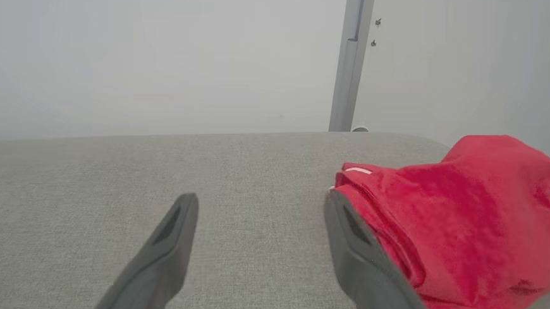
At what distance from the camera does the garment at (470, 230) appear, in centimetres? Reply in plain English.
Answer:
From the lens, the garment at (470, 230) is about 24.4 cm away.
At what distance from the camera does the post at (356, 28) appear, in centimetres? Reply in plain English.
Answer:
From the lens, the post at (356, 28) is about 63.3 cm away.
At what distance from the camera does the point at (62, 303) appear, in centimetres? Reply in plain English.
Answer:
From the lens, the point at (62, 303) is about 21.1 cm away.
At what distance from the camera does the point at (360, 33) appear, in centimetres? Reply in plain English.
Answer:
From the lens, the point at (360, 33) is about 63.5 cm away.
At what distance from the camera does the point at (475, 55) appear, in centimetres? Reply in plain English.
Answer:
From the lens, the point at (475, 55) is about 71.0 cm away.
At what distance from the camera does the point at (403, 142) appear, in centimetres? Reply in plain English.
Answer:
From the lens, the point at (403, 142) is about 47.5 cm away.
